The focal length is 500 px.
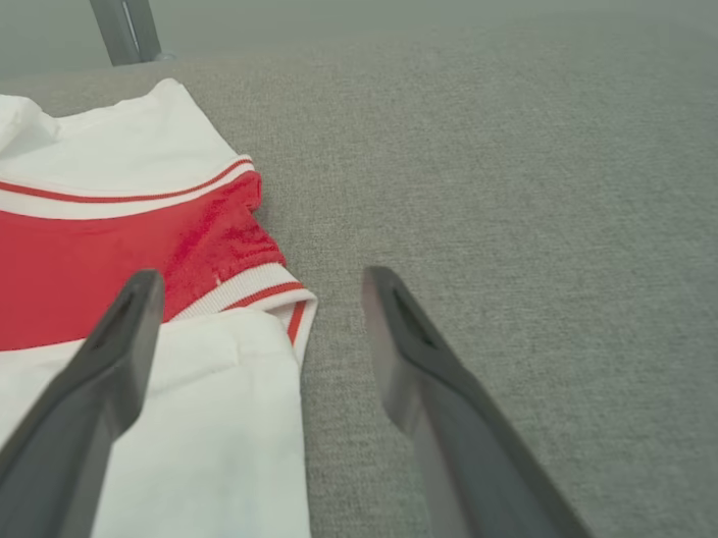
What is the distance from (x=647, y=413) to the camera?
17.1 cm

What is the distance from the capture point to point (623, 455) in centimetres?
16.2

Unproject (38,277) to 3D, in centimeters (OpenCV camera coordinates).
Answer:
(-12.9, 0.4, 18.3)

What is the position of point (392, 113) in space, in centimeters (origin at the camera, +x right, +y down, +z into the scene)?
(1.7, -8.2, 27.3)

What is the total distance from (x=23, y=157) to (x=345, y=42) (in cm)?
22.1

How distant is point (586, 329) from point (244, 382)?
11.5 cm

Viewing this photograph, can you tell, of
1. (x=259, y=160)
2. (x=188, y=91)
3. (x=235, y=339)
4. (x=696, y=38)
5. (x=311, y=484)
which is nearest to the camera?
(x=311, y=484)

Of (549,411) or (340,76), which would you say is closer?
(549,411)

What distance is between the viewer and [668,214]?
0.230 meters

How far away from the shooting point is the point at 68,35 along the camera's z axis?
53.7 centimetres

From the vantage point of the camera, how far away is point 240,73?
0.307 m

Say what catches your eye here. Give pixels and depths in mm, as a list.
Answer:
- folded white sleeve (163, 448): 147 mm
- jersey (191, 245): 195 mm

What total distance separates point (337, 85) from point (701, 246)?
0.614 ft

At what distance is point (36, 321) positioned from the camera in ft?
0.560

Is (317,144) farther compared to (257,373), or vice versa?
(317,144)

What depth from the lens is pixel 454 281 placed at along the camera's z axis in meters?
0.197

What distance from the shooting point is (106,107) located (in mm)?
278

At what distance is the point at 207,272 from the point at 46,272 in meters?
0.069
